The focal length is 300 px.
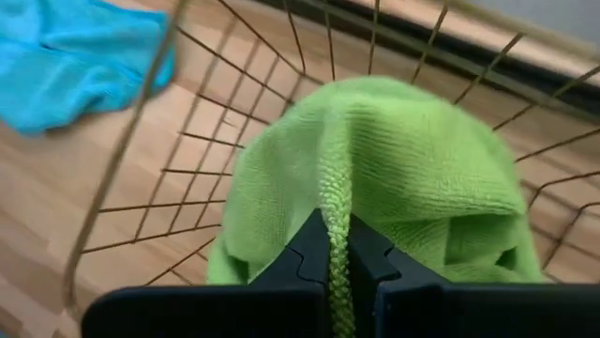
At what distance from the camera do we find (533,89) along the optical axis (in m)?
0.210

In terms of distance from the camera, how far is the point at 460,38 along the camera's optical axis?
21.5 cm

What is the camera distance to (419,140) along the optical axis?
0.352 feet

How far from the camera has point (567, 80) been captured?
202mm

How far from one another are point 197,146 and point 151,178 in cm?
6.0

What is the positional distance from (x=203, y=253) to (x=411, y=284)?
0.259 meters

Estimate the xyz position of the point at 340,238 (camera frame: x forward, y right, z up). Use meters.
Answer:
(0.082, 0.009, -0.018)

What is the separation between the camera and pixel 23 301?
1.108 feet

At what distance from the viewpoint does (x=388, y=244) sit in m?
0.076

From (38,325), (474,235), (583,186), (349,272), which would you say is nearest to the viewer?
(349,272)

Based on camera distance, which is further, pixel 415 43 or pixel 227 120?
pixel 227 120

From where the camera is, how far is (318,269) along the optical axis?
2.51 inches

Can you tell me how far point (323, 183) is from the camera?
0.093m

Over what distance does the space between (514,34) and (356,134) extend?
0.607ft

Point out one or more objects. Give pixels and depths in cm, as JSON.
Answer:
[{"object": "green towel", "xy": [335, 203], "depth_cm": 8.8}]

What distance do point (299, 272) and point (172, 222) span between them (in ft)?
0.831

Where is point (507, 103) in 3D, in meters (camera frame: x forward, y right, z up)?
(0.221, 0.147, 0.048)

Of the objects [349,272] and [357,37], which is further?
[357,37]
